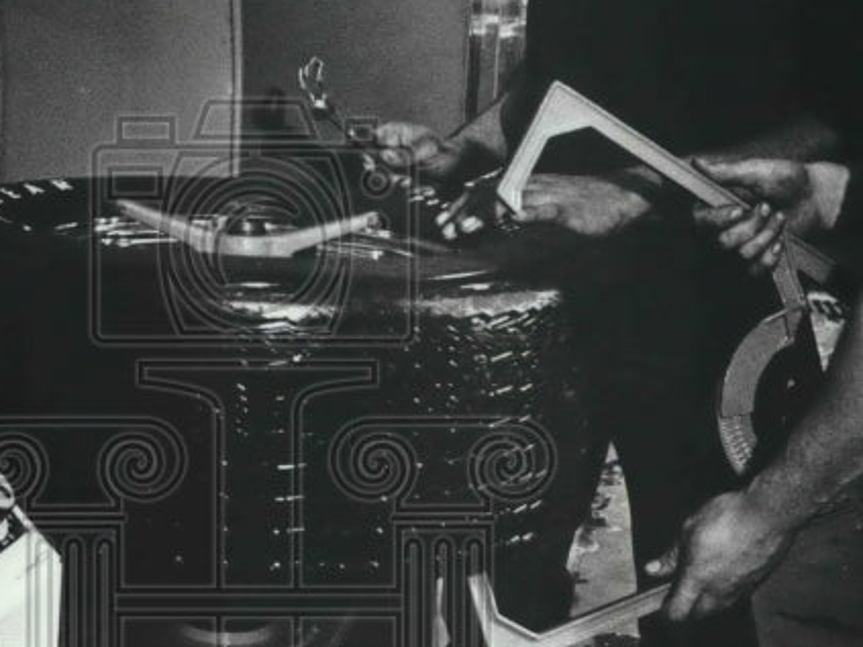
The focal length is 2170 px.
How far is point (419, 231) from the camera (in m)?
2.26
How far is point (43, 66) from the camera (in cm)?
246.2
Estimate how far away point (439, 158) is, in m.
2.27
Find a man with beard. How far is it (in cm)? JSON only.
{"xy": [696, 64], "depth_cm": 219.4}
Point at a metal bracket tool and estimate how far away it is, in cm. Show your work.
Position in the image: (735, 378)
Opposite edges: (604, 631), (686, 162)
Size in pixels = sqrt((686 - 604)**2 + (631 - 162)**2) = 476 px
True size ~ 48.8 cm
Depth = focal length * true size / size in pixels = 2170 * 48.8 / 476 = 222.5 cm
